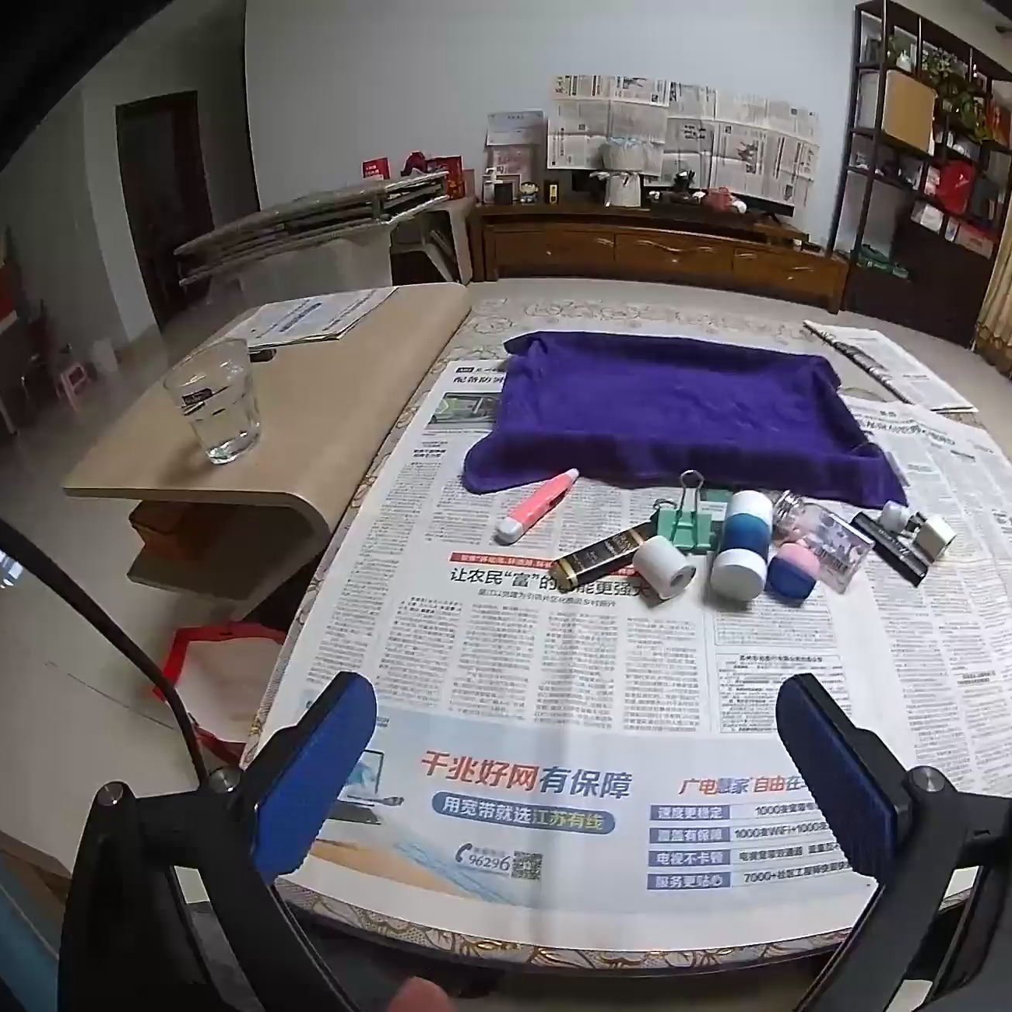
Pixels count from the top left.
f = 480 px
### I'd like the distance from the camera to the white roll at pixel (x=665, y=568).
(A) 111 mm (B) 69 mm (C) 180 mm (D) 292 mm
(D)

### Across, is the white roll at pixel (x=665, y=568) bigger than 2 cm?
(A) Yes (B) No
(A)

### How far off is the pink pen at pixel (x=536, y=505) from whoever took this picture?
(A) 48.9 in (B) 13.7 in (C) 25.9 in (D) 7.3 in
(B)

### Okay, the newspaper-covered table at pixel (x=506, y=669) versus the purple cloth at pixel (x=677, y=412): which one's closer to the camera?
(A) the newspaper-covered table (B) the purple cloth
(A)

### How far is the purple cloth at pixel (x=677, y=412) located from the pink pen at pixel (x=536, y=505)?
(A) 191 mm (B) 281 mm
(A)

